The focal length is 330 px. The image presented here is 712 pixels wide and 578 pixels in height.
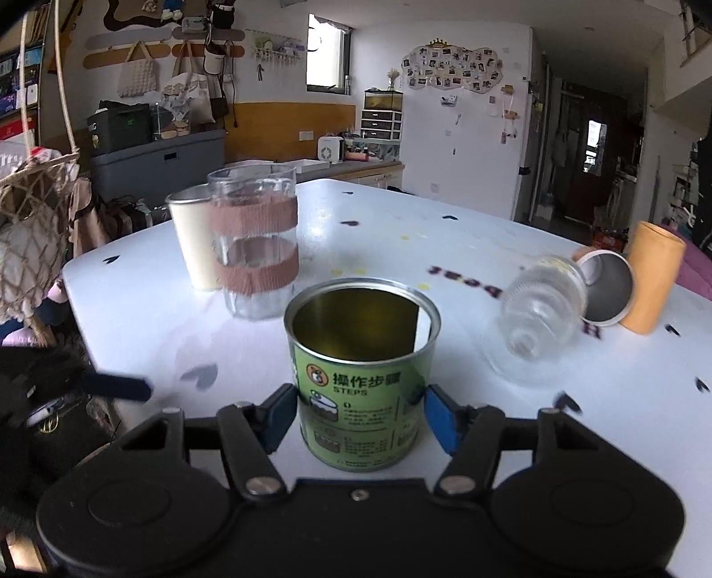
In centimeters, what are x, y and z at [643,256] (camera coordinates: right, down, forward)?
(30.4, -5.8, 26.4)

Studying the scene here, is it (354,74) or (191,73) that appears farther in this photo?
(354,74)

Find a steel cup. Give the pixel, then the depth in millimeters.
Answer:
(605,291), 292 millimeters

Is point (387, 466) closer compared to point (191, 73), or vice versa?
point (387, 466)

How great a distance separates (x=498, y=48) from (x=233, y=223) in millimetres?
2803

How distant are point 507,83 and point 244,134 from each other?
2030mm

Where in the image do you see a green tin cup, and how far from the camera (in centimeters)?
(362,383), 11.5 centimeters

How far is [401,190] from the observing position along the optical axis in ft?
9.579

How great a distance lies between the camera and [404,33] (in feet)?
7.114

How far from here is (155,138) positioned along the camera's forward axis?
1285mm

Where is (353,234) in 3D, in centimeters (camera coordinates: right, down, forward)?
(-1.6, -11.2, 48.9)

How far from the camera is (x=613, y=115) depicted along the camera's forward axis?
2.714 m

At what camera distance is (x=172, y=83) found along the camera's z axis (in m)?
1.384

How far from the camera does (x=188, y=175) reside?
148.9 cm

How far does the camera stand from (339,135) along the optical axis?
275.8 centimetres

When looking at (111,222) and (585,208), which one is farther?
(585,208)

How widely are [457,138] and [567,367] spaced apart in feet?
8.869

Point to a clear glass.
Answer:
(543, 307)

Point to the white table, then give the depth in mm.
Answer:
[445, 231], 521 mm

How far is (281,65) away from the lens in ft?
6.485

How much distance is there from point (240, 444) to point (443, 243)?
0.447 m

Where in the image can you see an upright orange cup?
(652,278)
